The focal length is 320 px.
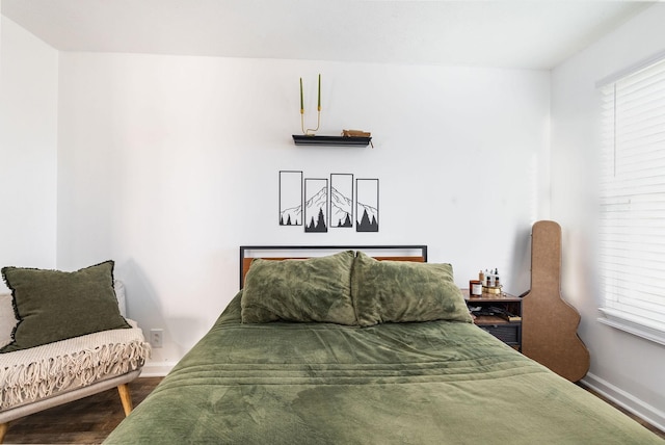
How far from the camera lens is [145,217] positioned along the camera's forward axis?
8.34 ft

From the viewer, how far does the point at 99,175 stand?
2.53 m

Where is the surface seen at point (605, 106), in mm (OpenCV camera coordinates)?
(1945, -826, 2277)

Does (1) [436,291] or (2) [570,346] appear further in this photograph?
(2) [570,346]

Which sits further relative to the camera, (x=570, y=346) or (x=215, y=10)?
(x=570, y=346)

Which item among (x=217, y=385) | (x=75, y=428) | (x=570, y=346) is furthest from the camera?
(x=570, y=346)

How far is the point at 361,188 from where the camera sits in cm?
265

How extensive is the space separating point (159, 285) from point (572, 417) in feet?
8.67

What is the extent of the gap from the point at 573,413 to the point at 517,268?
6.58ft

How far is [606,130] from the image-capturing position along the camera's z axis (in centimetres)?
227

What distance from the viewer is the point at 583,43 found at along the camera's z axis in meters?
2.34

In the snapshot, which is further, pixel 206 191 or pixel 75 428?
pixel 206 191

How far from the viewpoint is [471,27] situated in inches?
84.0

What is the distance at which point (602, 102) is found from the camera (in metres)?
2.30

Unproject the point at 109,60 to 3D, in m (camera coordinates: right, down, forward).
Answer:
(-1.75, -1.27, 2.51)

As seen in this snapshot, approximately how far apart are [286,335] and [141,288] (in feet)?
5.16

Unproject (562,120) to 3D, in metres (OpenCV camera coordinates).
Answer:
(1.90, -0.84, 2.63)

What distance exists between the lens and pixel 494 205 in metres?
2.73

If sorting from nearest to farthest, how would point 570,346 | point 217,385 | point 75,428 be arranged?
point 217,385
point 75,428
point 570,346

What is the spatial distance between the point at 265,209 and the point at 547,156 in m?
2.45

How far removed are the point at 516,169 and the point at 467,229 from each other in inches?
26.3

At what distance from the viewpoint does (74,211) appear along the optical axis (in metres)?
2.52

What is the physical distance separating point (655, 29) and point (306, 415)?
9.35 ft
